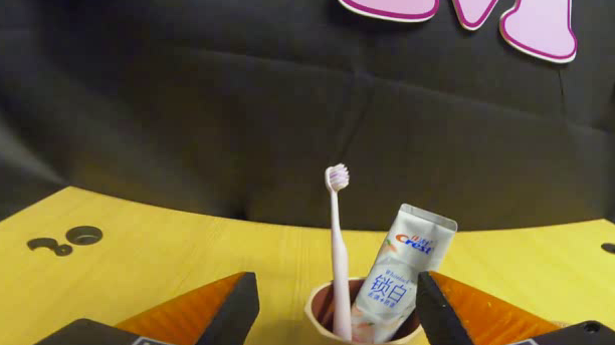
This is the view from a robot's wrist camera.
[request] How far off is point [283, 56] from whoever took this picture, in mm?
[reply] 325 mm.
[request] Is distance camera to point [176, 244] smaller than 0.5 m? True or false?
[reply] True.
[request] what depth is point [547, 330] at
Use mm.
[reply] 72 mm.
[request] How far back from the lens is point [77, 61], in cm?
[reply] 30.8 cm.
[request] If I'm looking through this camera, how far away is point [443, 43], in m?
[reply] 0.316 m.
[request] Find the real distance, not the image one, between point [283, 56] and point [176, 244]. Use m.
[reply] 0.290 m.
